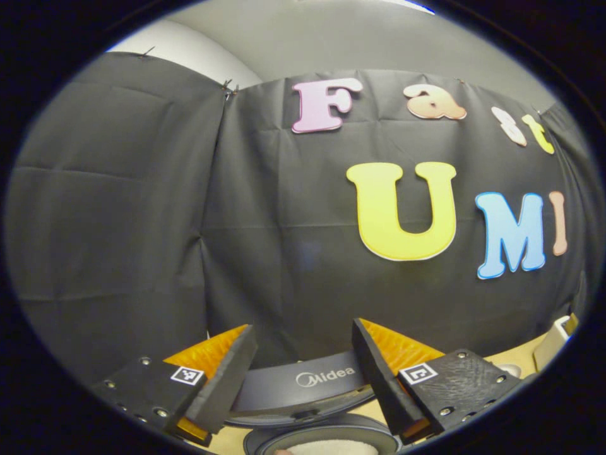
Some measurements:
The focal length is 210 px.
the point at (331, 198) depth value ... 64.5 centimetres
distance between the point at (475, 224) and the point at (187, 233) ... 100.1 centimetres
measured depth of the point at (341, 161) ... 66.1 centimetres
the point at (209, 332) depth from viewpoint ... 64.4 centimetres
